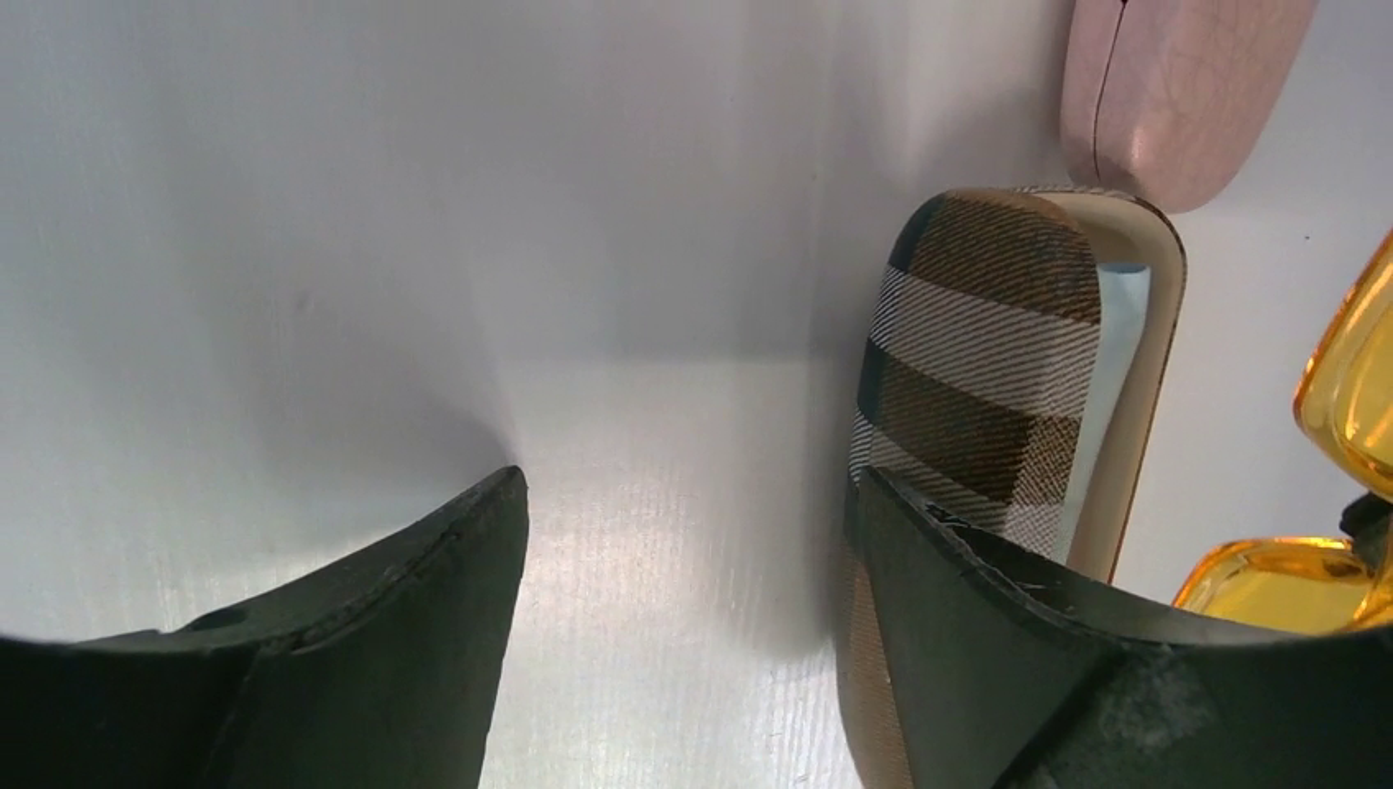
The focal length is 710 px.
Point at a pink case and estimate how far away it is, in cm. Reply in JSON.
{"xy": [1176, 66], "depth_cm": 15.1}
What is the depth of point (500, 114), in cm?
12.7
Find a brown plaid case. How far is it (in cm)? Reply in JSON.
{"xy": [989, 311], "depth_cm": 12.2}
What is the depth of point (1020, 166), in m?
0.184
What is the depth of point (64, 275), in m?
0.108
